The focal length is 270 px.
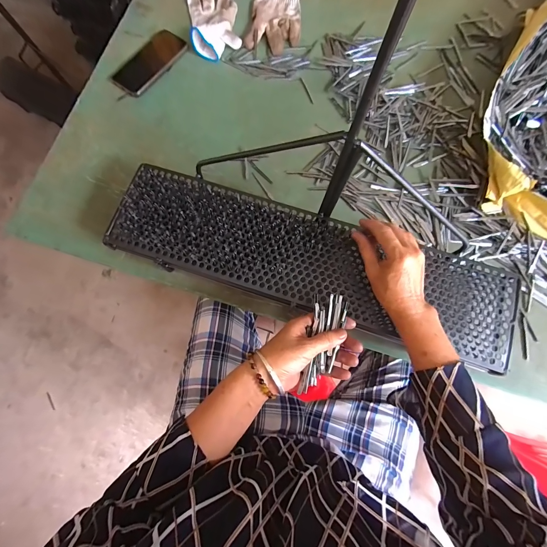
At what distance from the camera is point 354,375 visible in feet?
1.759

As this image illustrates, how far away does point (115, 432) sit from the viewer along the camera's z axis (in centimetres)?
101.9

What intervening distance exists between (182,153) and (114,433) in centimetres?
105.0

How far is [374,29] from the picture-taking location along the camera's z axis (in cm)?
58.2

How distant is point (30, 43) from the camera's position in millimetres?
1057

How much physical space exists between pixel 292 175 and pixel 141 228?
11.13 inches

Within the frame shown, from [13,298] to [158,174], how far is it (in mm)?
1176

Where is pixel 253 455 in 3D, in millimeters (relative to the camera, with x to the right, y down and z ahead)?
(-26, 234, 351)

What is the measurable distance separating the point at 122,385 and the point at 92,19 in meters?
1.529

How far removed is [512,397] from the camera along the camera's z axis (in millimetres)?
1002

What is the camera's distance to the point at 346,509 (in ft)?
0.933

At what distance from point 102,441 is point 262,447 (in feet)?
3.151

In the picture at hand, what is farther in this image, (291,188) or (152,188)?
(291,188)

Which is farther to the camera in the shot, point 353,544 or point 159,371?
point 159,371

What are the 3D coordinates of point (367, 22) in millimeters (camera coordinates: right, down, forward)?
(203, -540, 588)

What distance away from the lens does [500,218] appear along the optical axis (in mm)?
482

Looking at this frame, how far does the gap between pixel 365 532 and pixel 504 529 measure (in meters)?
0.116

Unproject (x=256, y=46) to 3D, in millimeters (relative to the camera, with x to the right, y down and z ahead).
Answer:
(-36, -481, 579)

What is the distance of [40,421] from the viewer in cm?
108.3

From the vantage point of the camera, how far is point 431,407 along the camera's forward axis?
30.4 cm

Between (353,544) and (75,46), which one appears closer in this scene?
(353,544)

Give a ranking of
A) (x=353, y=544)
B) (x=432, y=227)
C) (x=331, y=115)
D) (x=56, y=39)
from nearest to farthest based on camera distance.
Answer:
(x=353, y=544)
(x=432, y=227)
(x=331, y=115)
(x=56, y=39)

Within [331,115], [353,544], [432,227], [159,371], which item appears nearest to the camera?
[353,544]
